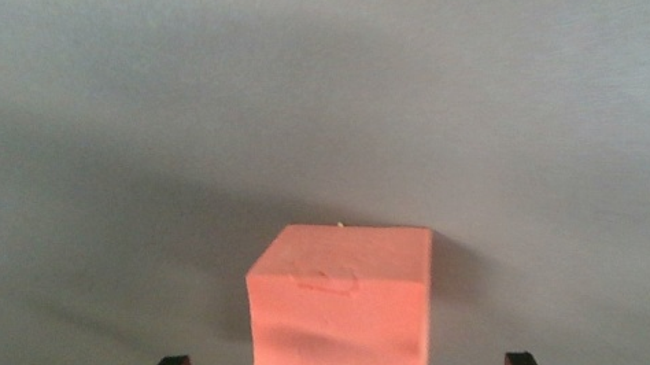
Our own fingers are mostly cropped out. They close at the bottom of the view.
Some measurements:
the orange block at [342, 334] forward offset from the fingertips along the approach axis = 1.4 cm.
claw alignment to the orange block at [342, 334] = Left: 0.3 cm, up: 0.4 cm.
